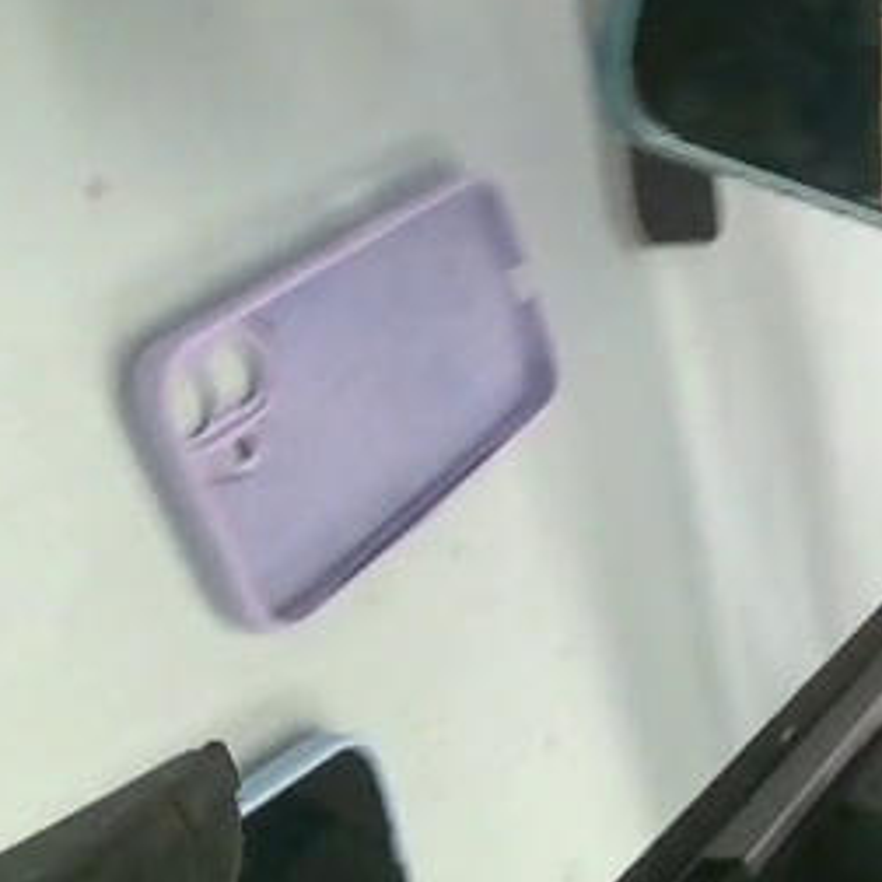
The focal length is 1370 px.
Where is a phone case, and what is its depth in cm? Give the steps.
Position in the image: (327, 404)
Endpoints: (291, 271), (426, 517)
Span in pixels = √((426 - 291)² + (517 - 271)²) = 281 px
Actual span ≈ 7.7 cm
Depth = focal length × actual span / span in pixels = 1370 × 7.7 / 281 = 37.5 cm
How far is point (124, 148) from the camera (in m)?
0.30
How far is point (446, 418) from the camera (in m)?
0.40
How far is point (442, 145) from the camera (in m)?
0.40
